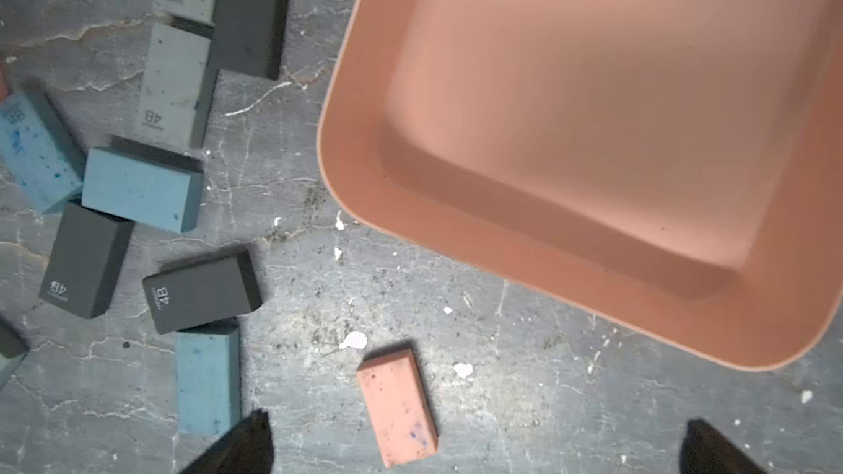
**How far is the blue eraser located at column 29, row 136 in front of your fingers, counting only the direction they point in centimeters? Tell me briefly.**
10.4 cm more.

**Which side would I find the teal eraser located at column 0, row 353 on relative to my fingers, left or right? Tell me briefly.**
Going by the photo, left.

**Left or right of the claw is the blue eraser located at column 29, row 136? Tell me briefly.**
The blue eraser located at column 29, row 136? left.

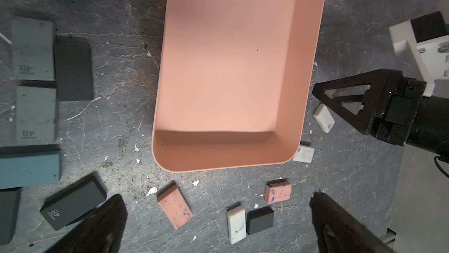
**How far is the white eraser located at column 323, row 116 in front of your fingers, counting only the direction they point in centimeters? Tell me briefly.**
20.8 cm more.

**Which side would I find the black eraser located at column 67, row 205 on relative to my fingers, left or right? Tell me briefly.**
Going by the photo, left.

**Left or right of the claw is the white eraser located at column 323, row 116? Tell me briefly.**
The white eraser located at column 323, row 116? right.

